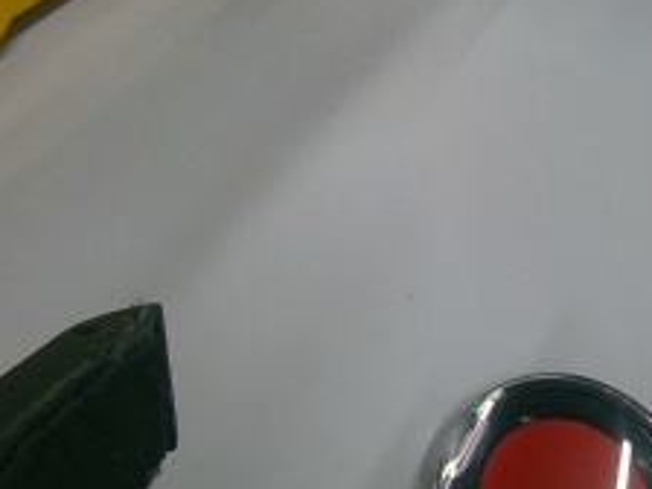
How far from the point at x=202, y=146 is the point at x=269, y=138 in centimetres?

2.2 centimeters

Which one is more in the foreground, the point at x=225, y=103 or the point at x=138, y=277?

the point at x=138, y=277

What's the z-distance of the point at x=269, y=138 from the camera in centimetres?

22.0 centimeters

Camera distance of the point at x=202, y=146 in centimetres?

21.8 centimeters

I'd like the distance from the camera to the point at x=36, y=330. (in centimetres)

18.0 centimeters

Estimate the distance between the camera and the point at x=347, y=146. (in centimetres)

21.6 centimeters

Measure the point at x=225, y=103 to the point at x=583, y=27, straight line. (in centimetres)

14.8 centimeters

From where this photo was taken, how far away is the point at x=583, y=27 in centimetres?

25.4 centimeters

